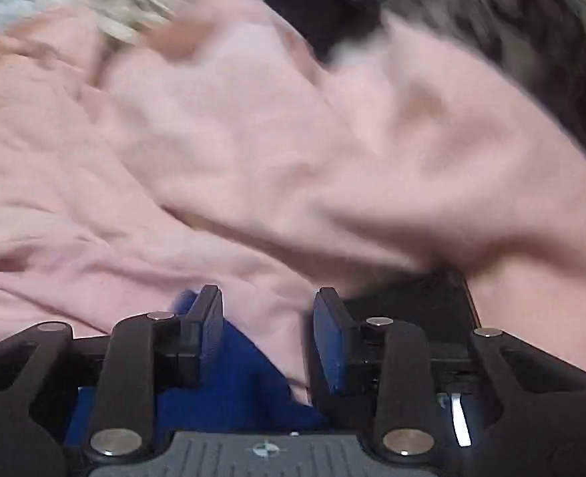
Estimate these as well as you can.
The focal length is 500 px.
1. What's the camera depth reading for the dark phone-like slab seen at (x=416, y=301)?
From where the picture was taken, the dark phone-like slab seen at (x=416, y=301) is about 17.6 centimeters away.
2. Tell me the distance from the viewpoint to the point at (x=50, y=262).
The range from the camera to the point at (x=50, y=262) is 25.8 centimeters.
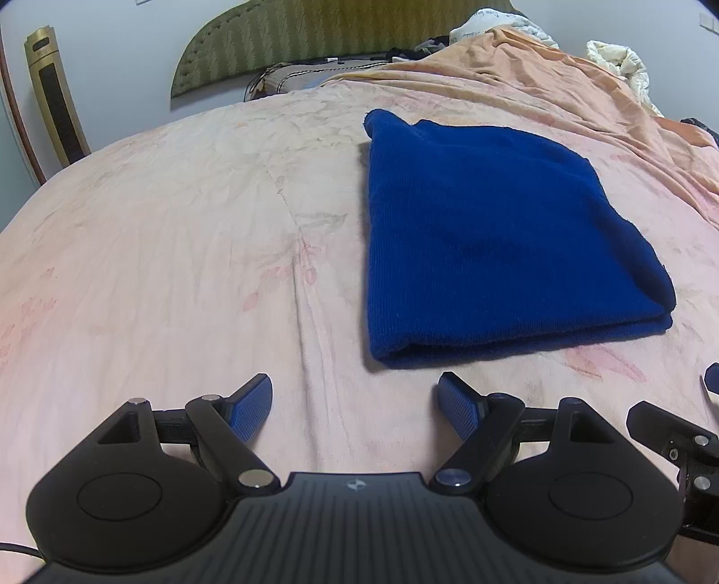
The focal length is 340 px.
3. What's the camera depth reading for the rumpled orange cover seen at (x=562, y=86)?
From where the picture was taken, the rumpled orange cover seen at (x=562, y=86) is about 48.0 centimeters away.
4. Tell me the distance from the viewpoint to the point at (x=118, y=386).
The range from the camera to the point at (x=118, y=386) is 15.5 centimeters.
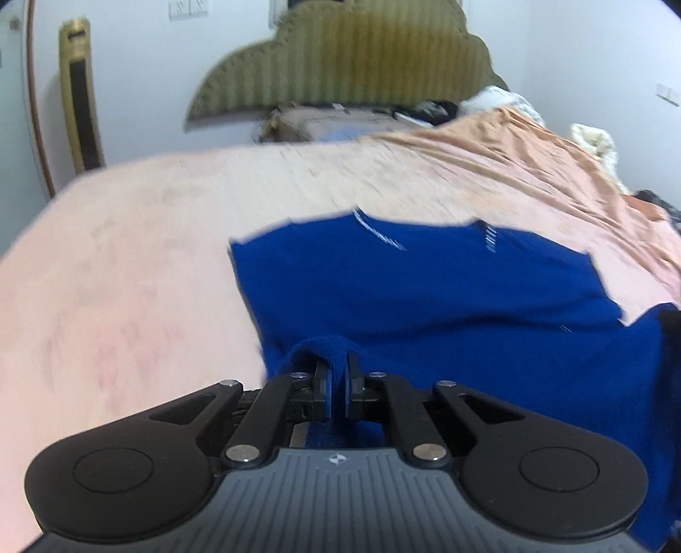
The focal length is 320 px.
5. What's the camera depth reading for the pink bed seen at (x=127, y=264)?
From where the picture was taken, the pink bed seen at (x=127, y=264) is about 30.2 centimeters away.
6. Tell me the distance from the viewpoint to the point at (x=563, y=389).
The range from the camera to the point at (x=563, y=389) is 20.8 centimeters.
